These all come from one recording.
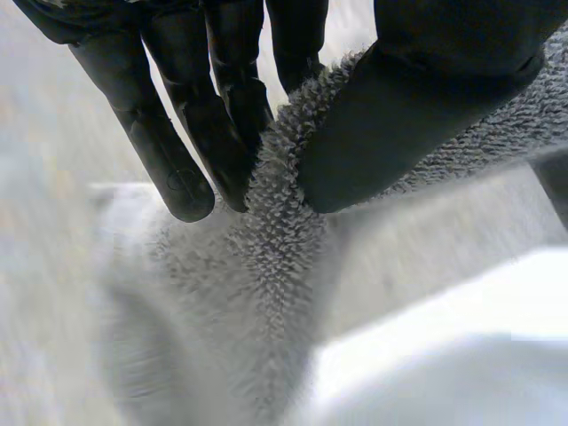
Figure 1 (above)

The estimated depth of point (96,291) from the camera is 568 mm.
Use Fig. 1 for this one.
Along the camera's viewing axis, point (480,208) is 781 mm out.
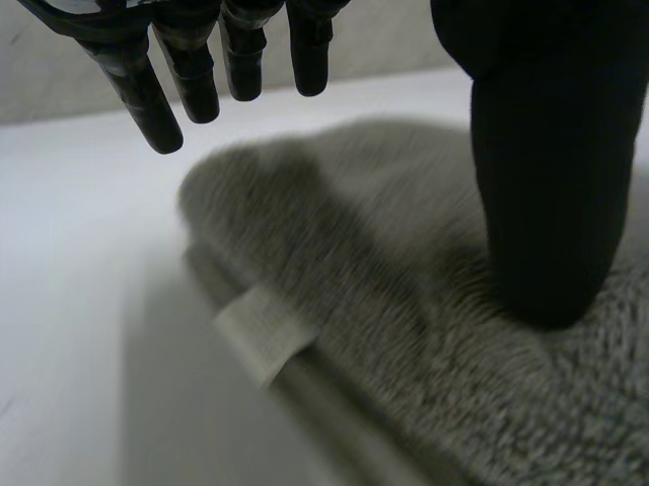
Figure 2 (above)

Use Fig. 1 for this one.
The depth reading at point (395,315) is 717 mm.
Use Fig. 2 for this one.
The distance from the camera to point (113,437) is 234 mm.
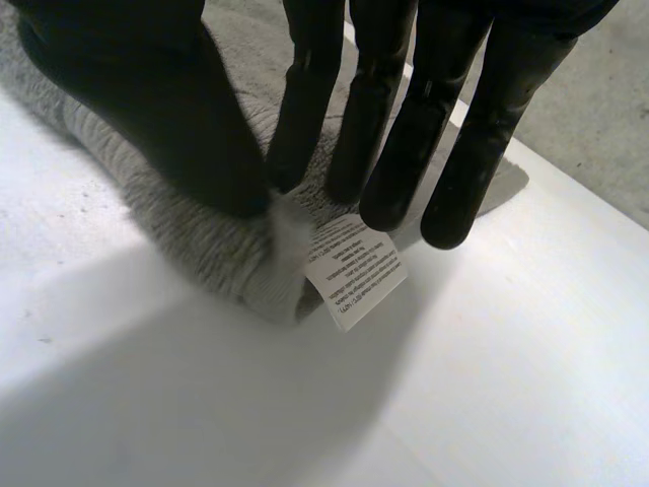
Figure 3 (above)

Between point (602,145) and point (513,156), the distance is 124 mm.
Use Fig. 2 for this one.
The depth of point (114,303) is 299 mm.
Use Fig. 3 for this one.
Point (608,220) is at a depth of 474 mm.
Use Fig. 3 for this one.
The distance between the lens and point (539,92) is 529 mm.
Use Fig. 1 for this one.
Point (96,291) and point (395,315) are 564 mm apart.
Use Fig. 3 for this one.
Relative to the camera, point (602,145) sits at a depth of 509 mm.
